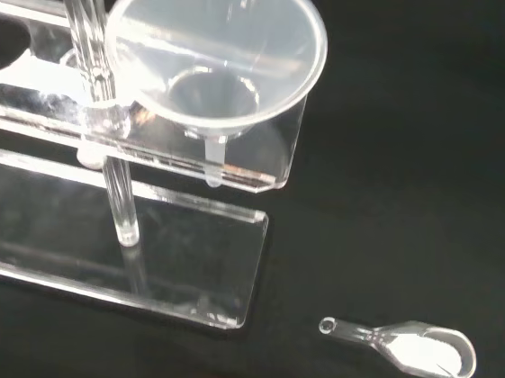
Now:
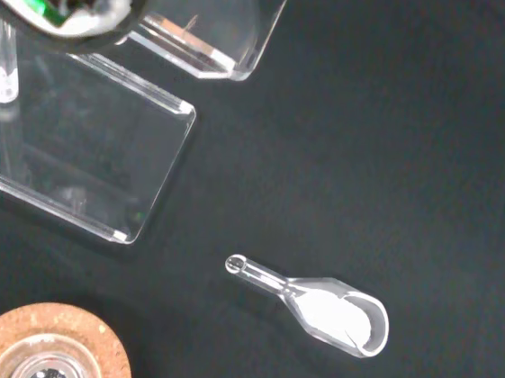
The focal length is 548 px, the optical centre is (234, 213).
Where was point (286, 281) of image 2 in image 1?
[373, 331]
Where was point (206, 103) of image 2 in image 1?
[273, 209]
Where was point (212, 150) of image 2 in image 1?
[286, 242]
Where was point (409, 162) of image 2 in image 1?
[453, 213]
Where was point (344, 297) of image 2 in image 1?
[425, 334]
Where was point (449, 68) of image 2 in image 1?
[467, 130]
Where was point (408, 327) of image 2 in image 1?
[492, 351]
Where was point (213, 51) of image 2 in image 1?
[261, 175]
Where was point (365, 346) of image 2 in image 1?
[458, 374]
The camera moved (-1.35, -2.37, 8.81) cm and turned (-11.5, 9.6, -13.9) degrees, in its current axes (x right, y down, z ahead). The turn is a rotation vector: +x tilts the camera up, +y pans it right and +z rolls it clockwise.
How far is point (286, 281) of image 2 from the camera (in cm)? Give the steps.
In image 1: (373, 331)
Lens distortion: small
Without the rotation = (373, 331) rotated by (11.5, -9.6, 13.9) degrees = (259, 236)
Parallax in y = 236 − 281 = -45 px
Pixels from centre = 236 − 213 = 23 px
Depth = (focal length × move down − pixels from centre × move ahead) / parallax = (548 × (-2.37) − 23 × 8.81) / (-45) = (-1298.76 − 202.63) / (-45) = -1501.39 / (-45) = 33.4 cm
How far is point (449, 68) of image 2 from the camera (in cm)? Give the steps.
In image 1: (467, 130)
Lens distortion: small
Without the rotation = (467, 130) rotated by (11.5, -9.6, 13.9) degrees = (398, 70)
Parallax in x = 398 − 449 = -51 px
Pixels from centre = 398 − 234 = 164 px
Depth = (focal length × move right − pixels from centre × move ahead) / parallax = (548 × (-1.35) − 164 × 8.81) / (-51) = (-739.8 − 1444.84) / (-51) = -2184.64 / (-51) = 42.8 cm
